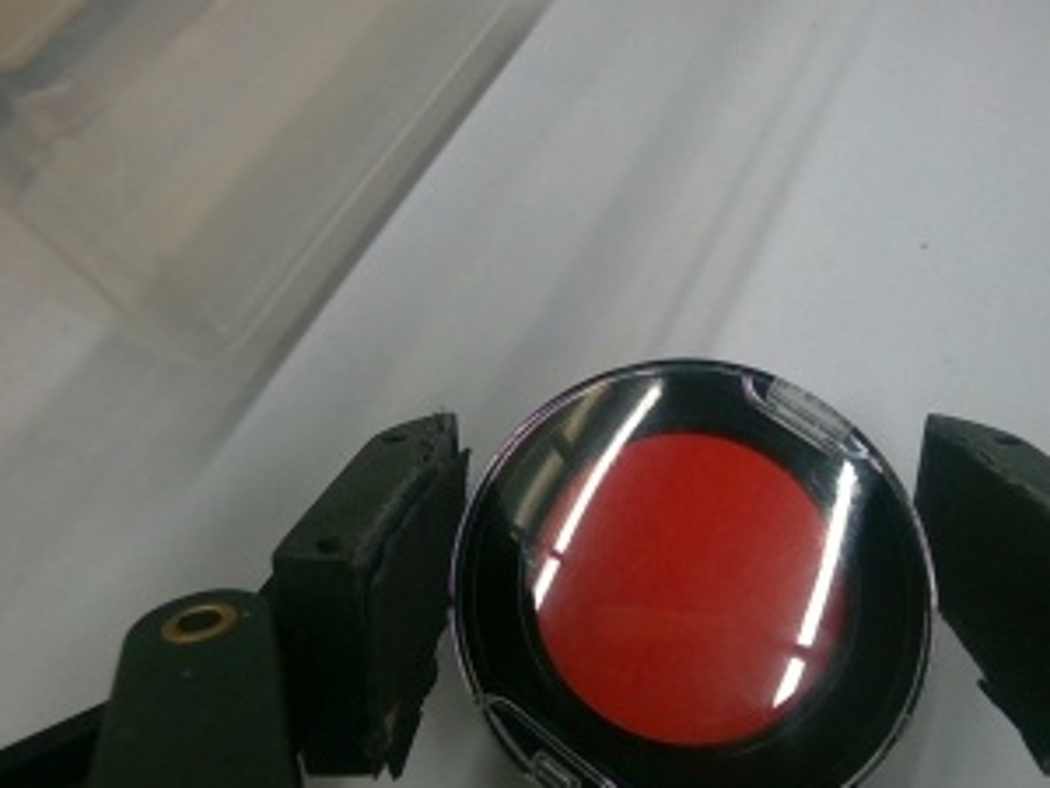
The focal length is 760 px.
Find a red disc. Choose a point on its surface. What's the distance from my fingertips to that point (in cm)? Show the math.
Where the fingertips would meet: at (688, 471), depth ~ 11.4 cm
Red disc: at (687, 593), depth ~ 8.2 cm
Forward = object depth - fingertip depth = 8.2 - 11.4 = -3.2 cm
Right of the fingertips ~ -0.3 cm
Down from the fingertips ~ 1.1 cm
Straight-line distance = sqrt(forward**2 + right**2 + down**2) = sqrt((-3.2)**2 + (-0.3)**2 + 1.1**2) = 3.4 cm
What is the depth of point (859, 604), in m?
0.082
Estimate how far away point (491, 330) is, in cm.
13.4
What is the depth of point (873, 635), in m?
0.080
